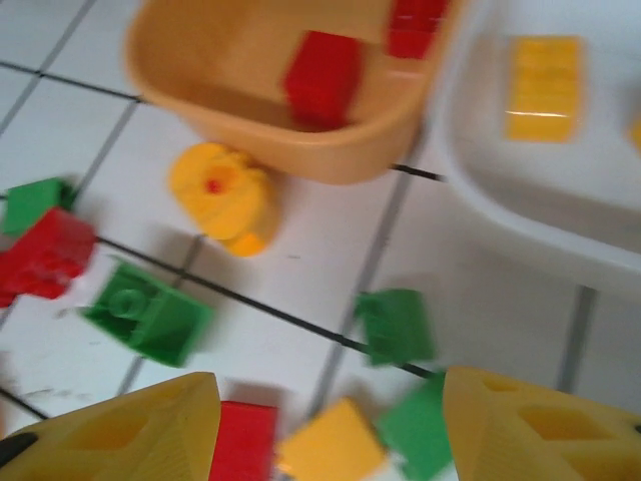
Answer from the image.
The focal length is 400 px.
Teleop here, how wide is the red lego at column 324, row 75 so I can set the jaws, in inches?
I'd say 1.6 in.

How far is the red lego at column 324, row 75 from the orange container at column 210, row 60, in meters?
It comes to 0.092 m.

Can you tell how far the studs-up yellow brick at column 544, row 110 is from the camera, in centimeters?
19.5 cm from the camera.

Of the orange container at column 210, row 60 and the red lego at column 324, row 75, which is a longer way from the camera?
That's the orange container.

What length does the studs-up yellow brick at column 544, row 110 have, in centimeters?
Best guess, 5.6 cm.

